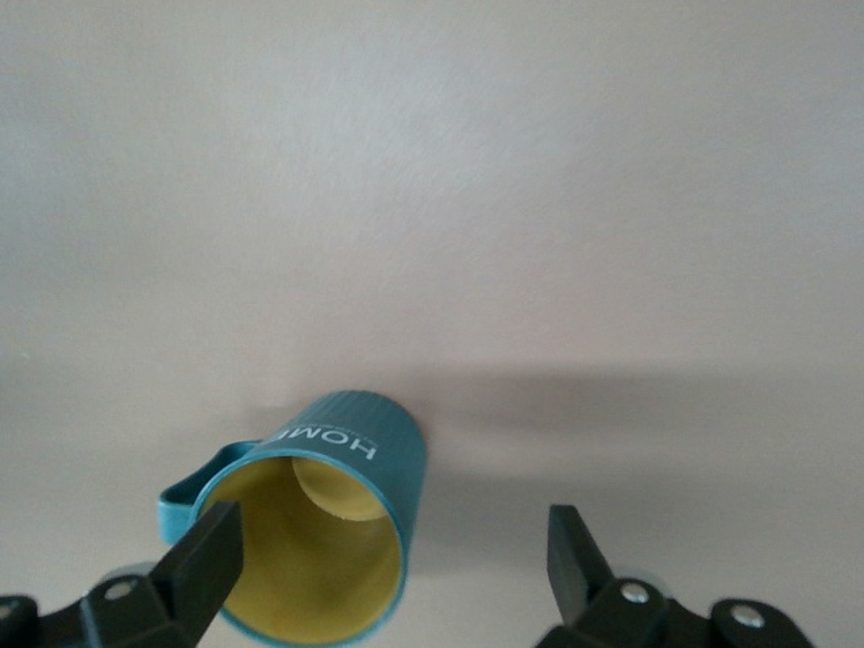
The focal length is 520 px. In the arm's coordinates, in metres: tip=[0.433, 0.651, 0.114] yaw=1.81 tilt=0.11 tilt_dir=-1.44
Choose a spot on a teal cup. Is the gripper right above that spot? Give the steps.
Teal cup: pixel (326, 492)
Going straight down, the gripper lands at: (438, 413)
Offset right in the picture ≈ -0.062 m
Offset up in the picture ≈ -0.043 m
Picture right, in the arm's axes = (cos(yaw), sin(yaw)) = (cos(1.81), sin(1.81)) = (-0.237, 0.972)
Picture up, in the arm's axes = (-sin(yaw), cos(yaw)) = (-0.972, -0.237)
Move = offset right × picture right + offset up × picture up = -0.062 × (-0.237, 0.972) + (-0.043) × (-0.972, -0.237) = (0.056, -0.050) m
Target = tip + move = (0.433, 0.651) + (0.056, -0.050) = (0.489, 0.601) m
Distance to move = √(0.056² + (-0.050)²) = 0.075 m
Lined up (within 0.02 m)? 0.075 ≥ 0.02, so no
